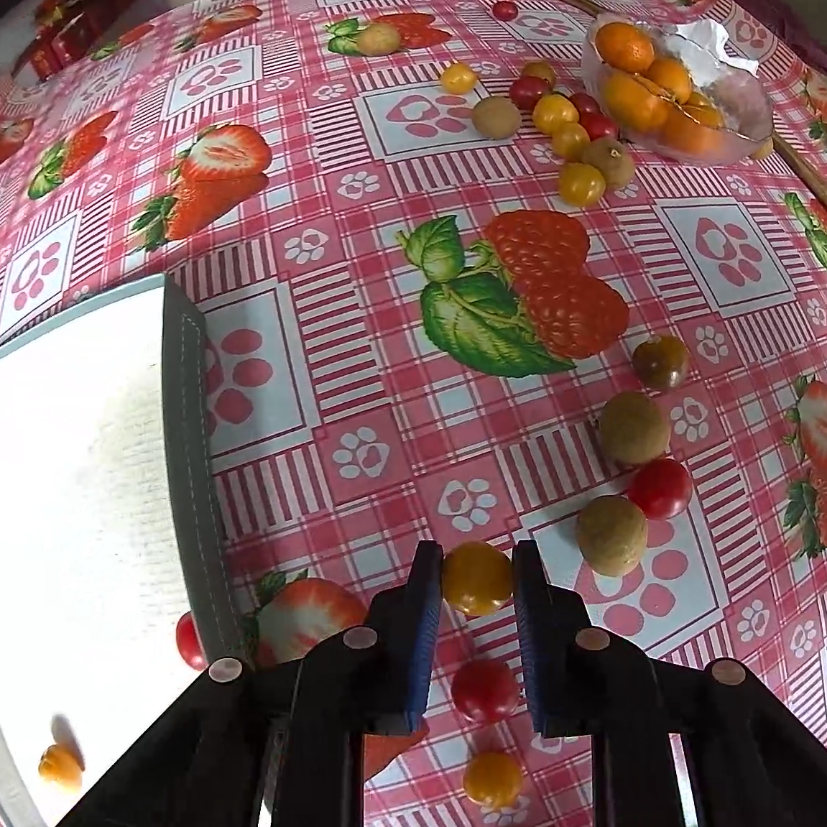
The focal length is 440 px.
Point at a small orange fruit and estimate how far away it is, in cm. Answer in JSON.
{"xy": [679, 83], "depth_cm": 18.8}
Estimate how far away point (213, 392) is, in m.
0.147
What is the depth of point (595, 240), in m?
0.181
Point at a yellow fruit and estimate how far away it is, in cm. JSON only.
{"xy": [475, 570], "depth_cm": 11.5}
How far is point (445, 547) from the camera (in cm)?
14.7
